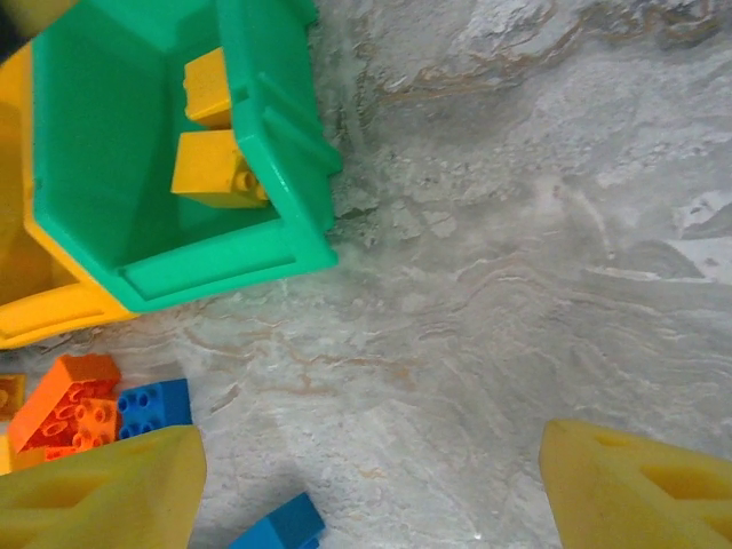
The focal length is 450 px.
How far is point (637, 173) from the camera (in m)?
0.174
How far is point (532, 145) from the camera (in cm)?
19.2
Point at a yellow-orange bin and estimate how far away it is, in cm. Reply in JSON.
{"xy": [49, 296], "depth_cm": 24.3}
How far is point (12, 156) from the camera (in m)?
0.302
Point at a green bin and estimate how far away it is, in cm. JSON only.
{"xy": [110, 120], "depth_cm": 23.5}
